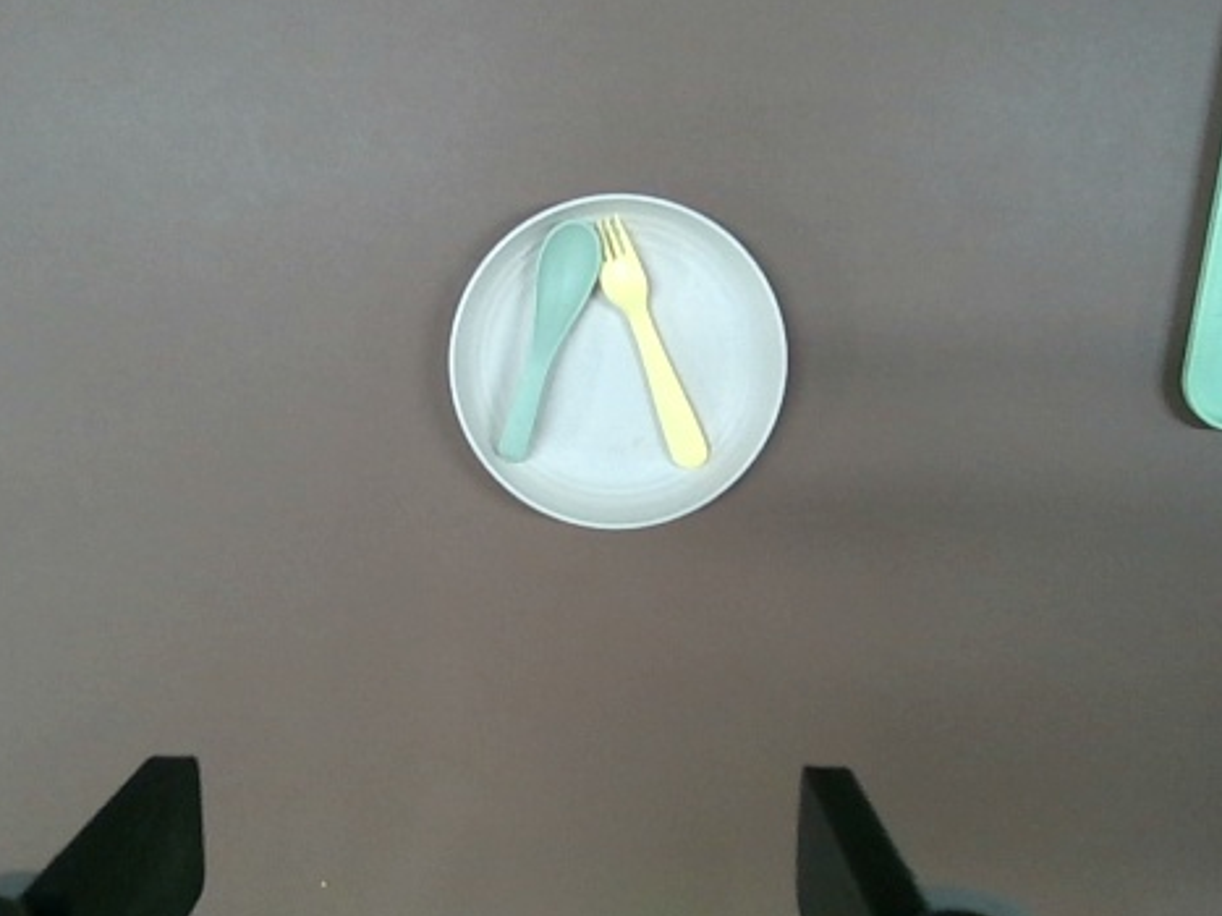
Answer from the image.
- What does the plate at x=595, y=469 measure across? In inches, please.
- 7.9 inches
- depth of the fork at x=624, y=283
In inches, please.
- 23.6 inches
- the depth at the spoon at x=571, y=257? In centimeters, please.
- 59.5 centimeters
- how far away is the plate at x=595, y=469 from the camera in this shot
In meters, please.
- 0.632 meters
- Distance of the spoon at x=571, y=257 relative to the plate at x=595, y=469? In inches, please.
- 5.2 inches
